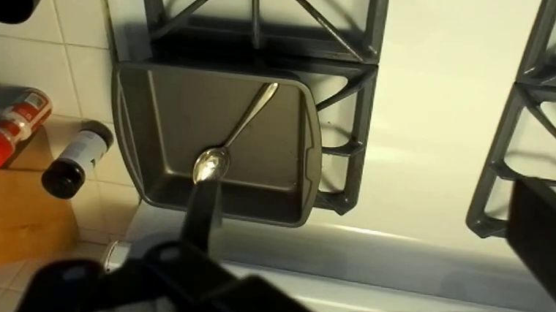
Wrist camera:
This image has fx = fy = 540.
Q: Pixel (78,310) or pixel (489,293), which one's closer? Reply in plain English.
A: That would be pixel (78,310).
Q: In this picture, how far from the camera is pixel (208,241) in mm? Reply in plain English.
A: Estimated at 127 mm.
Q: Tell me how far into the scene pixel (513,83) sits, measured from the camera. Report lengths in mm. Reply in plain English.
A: About 572 mm from the camera.
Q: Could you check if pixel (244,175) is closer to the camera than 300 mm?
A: No.
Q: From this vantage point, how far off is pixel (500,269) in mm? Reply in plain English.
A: The camera is 740 mm from pixel (500,269).
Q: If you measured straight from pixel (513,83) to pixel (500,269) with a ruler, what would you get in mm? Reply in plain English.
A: Somewhere around 290 mm.
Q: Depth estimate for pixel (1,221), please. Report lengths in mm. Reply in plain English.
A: I'd estimate 661 mm.
